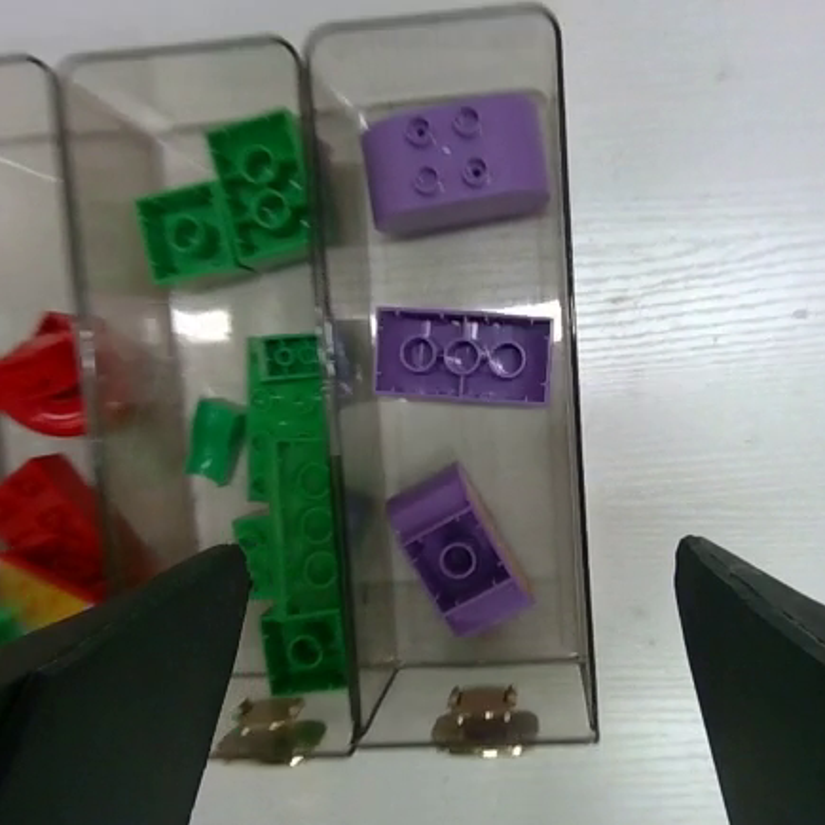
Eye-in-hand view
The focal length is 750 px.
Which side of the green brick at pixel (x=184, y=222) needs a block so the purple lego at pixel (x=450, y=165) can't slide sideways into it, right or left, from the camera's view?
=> Right
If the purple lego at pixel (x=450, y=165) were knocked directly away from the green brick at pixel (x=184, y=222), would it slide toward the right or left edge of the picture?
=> Right
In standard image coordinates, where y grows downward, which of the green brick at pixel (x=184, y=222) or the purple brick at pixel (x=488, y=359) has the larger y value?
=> The purple brick
